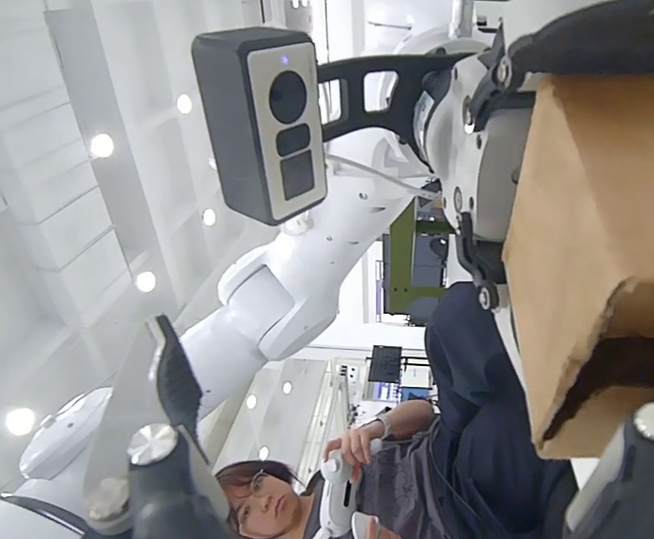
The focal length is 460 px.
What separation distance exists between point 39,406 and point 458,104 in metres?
5.472

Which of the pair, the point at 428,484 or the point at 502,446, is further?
the point at 428,484

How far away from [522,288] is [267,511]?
110.5 centimetres

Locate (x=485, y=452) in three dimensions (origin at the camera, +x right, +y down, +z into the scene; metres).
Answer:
(0.271, 0.328, 0.750)

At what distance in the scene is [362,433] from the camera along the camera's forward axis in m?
0.964

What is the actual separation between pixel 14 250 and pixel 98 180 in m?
1.118

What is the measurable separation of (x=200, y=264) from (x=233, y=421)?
2120 millimetres

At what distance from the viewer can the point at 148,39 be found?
5444 mm

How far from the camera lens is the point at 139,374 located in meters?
0.106

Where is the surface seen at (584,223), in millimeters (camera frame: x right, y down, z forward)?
(54, -10, 89)

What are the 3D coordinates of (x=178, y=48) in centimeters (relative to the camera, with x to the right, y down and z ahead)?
(-175.3, -260.7, 582.9)

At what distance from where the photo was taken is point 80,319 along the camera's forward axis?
16.426 ft

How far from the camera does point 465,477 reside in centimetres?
78.9

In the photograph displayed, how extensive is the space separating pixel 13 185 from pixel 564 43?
5.367 meters

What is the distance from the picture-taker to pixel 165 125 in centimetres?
575.5

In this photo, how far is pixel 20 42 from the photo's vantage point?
450.0 cm

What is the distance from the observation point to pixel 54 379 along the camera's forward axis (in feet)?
15.855

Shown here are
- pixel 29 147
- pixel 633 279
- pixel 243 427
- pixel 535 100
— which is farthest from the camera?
pixel 243 427

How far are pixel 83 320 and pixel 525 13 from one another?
5516mm

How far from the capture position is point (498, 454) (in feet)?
2.396

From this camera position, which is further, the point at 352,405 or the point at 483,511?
the point at 352,405

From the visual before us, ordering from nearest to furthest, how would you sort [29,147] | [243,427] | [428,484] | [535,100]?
[535,100], [428,484], [29,147], [243,427]
